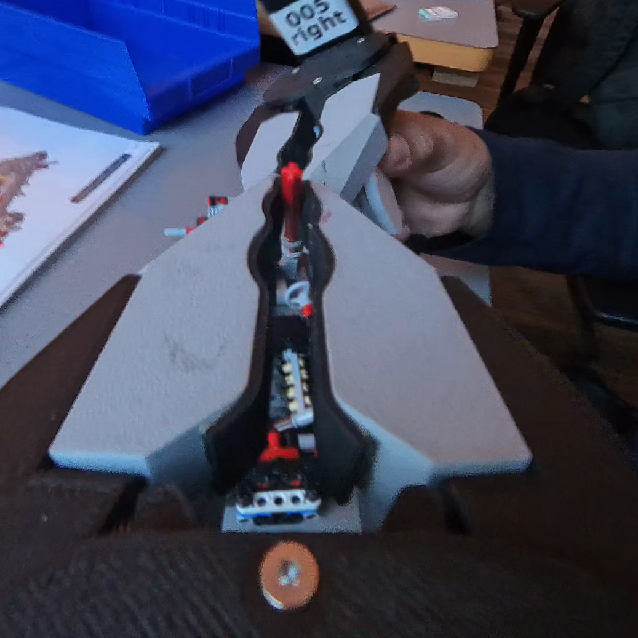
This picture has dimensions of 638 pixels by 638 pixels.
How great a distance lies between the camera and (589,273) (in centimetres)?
38.8

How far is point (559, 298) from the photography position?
4.572ft

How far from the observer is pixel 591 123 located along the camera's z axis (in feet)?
3.342

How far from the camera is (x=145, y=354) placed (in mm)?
80

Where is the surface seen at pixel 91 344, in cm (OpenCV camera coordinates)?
(-3.7, 0.3, 8.1)

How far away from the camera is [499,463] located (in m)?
0.070

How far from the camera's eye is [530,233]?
13.45 inches

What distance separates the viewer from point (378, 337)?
8.5cm

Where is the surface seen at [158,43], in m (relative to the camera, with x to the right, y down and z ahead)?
(-0.218, -0.381, 0.608)

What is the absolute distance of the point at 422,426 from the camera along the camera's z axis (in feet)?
0.239

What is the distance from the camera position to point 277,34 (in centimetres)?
61.2

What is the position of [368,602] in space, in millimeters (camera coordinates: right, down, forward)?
(5, 26, 54)
